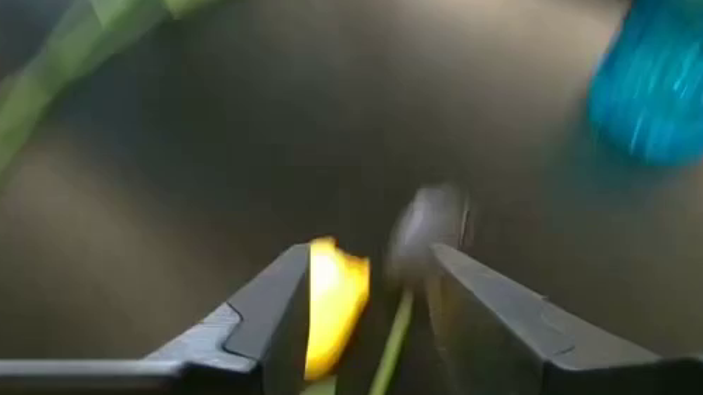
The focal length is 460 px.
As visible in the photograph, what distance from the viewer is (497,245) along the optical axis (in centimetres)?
19.7

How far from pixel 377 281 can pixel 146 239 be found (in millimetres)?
110

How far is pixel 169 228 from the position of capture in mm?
214

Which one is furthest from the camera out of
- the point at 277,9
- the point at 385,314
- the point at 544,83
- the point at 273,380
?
the point at 277,9

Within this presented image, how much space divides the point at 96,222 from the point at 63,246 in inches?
0.73

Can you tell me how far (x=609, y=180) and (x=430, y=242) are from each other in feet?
0.274

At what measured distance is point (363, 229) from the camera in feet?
0.671

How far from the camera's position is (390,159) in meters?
0.216

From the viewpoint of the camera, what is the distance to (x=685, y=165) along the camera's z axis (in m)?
0.202

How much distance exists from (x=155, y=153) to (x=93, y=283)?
68mm

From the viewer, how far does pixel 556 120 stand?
21.5cm

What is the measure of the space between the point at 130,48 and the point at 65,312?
0.147m

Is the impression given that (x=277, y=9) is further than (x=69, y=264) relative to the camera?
Yes

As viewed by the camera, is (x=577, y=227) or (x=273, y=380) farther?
(x=577, y=227)

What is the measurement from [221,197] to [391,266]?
0.284 feet

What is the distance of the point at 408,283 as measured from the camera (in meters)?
0.194

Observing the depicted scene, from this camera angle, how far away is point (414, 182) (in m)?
0.210

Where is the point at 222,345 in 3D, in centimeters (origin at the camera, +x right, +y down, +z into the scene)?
(-1.7, 2.0, 6.1)

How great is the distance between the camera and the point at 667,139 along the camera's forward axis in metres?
0.198

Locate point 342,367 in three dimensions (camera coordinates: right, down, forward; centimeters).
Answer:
(-0.4, 6.8, 18.4)

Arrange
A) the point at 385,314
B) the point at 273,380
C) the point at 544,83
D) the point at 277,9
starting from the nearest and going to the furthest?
the point at 273,380, the point at 385,314, the point at 544,83, the point at 277,9

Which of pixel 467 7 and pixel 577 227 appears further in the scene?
pixel 467 7

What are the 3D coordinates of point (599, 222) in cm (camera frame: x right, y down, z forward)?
(10.5, 1.1, 19.6)
